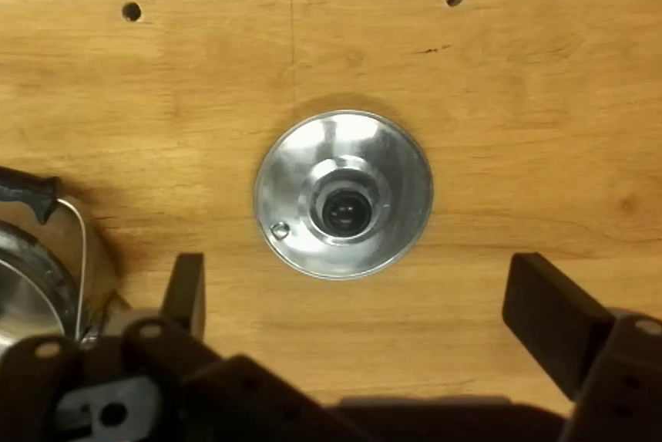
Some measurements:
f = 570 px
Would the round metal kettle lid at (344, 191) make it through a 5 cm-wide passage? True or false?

False.

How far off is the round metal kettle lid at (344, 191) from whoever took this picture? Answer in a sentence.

Measured from the camera, the round metal kettle lid at (344, 191) is 0.293 m away.

